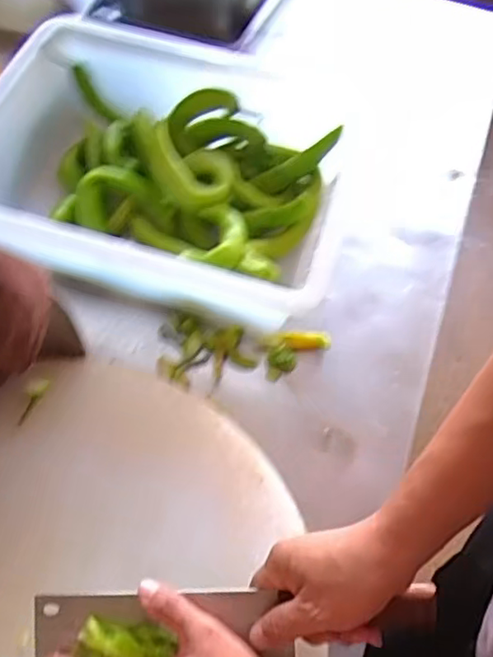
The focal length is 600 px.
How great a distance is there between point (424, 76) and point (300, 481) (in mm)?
798

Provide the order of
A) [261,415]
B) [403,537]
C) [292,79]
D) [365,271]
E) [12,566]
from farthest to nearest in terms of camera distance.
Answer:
[292,79], [365,271], [261,415], [12,566], [403,537]

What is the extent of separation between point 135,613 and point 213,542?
9.9 cm

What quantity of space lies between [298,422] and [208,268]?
18.3 centimetres

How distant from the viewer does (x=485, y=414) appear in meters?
0.41

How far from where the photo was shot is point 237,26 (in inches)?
33.32

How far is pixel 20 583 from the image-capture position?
0.49 m

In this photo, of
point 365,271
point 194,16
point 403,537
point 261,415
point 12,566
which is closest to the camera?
point 403,537

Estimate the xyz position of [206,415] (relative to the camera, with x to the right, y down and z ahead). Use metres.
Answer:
(-0.038, 0.082, 0.559)

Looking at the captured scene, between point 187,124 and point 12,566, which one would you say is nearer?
point 12,566

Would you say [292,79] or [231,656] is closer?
[231,656]

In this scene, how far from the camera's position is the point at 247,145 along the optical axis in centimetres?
71.2

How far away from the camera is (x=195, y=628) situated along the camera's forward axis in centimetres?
42.2

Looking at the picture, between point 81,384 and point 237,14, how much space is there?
0.56 meters

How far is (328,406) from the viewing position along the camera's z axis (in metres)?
0.62

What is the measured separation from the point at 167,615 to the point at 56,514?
0.477ft

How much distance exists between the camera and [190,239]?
0.68 m

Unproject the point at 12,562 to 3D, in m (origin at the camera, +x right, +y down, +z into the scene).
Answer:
(-0.194, 0.195, 0.490)

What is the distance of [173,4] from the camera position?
0.85m

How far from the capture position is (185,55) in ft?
2.20

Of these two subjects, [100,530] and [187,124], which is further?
[187,124]

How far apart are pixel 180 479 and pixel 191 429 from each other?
0.05m

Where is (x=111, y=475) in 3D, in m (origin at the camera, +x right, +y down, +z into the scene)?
(-0.120, 0.131, 0.529)
